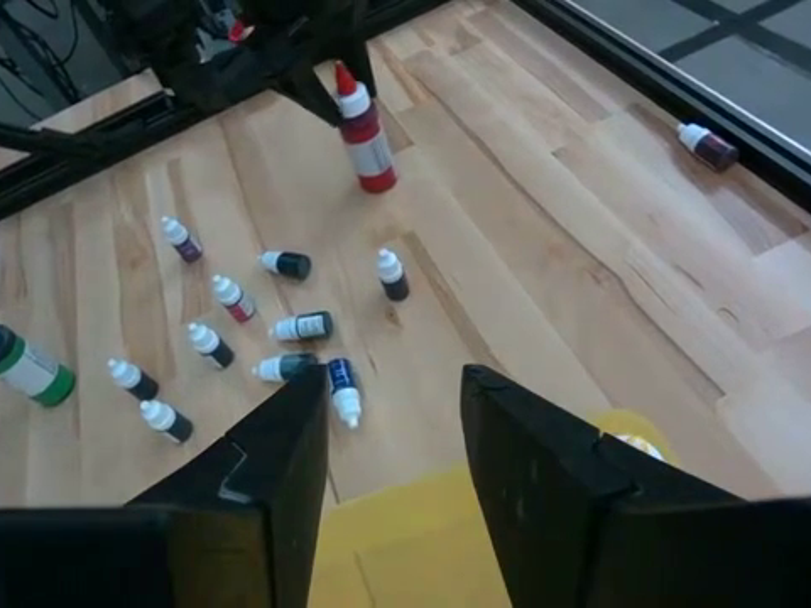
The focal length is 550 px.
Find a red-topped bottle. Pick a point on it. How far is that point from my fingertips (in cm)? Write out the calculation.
Where the fingertips would meet: at (407, 393), depth ~ 10.9 cm
Red-topped bottle: at (362, 129), depth ~ 43.3 cm
Forward = object depth - fingertip depth = 43.3 - 10.9 = 32.4 cm
Right of the fingertips ~ -0.4 cm
Down from the fingertips ~ -15.3 cm
Distance = sqrt(forward**2 + right**2 + down**2) = sqrt(32.4**2 + (-0.4)**2 + (-15.3)**2) = 35.8 cm
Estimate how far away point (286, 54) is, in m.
0.365
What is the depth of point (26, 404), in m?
0.462
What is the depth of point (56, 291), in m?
0.537
